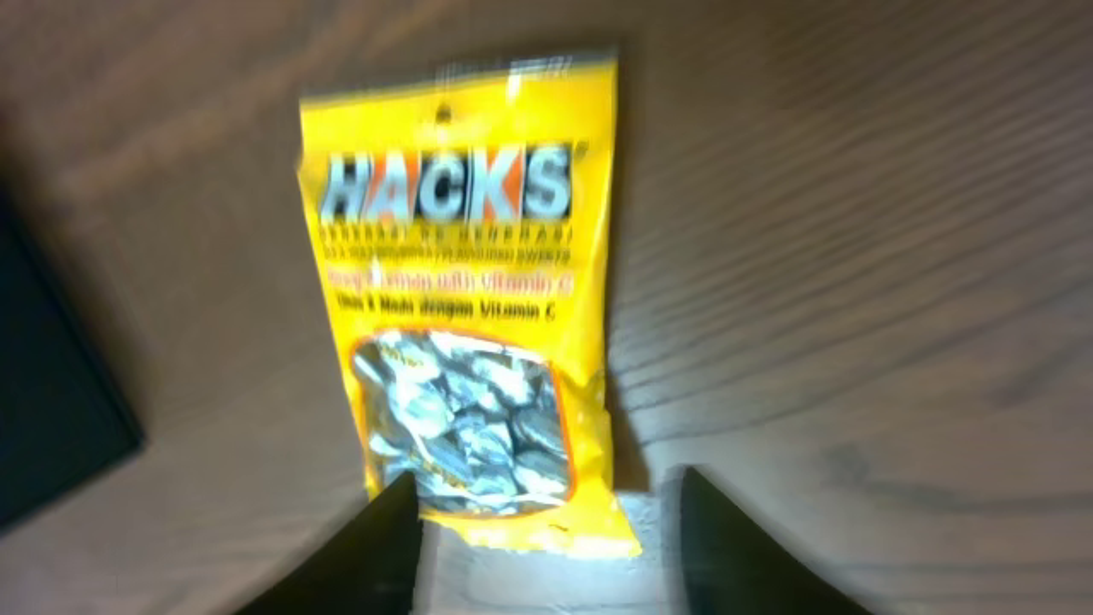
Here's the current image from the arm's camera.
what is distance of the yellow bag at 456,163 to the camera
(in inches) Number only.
6.8
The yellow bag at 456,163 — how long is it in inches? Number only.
6.6
